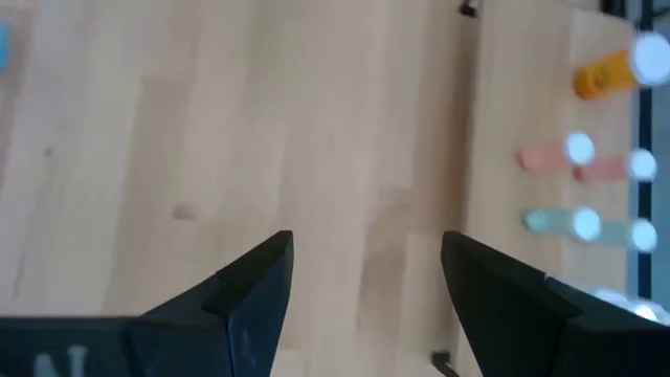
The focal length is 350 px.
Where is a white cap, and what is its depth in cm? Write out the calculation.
Location: (650, 51)
Edges: (649, 32), (649, 85)
Apparent span = 85 - 32 = 53 px
Real span ≈ 4.8 cm
Distance = focal length × real span / apparent span = 350 × 4.8 / 53 = 31.7 cm
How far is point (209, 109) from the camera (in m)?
0.332
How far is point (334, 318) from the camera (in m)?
0.347
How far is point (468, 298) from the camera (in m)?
0.089
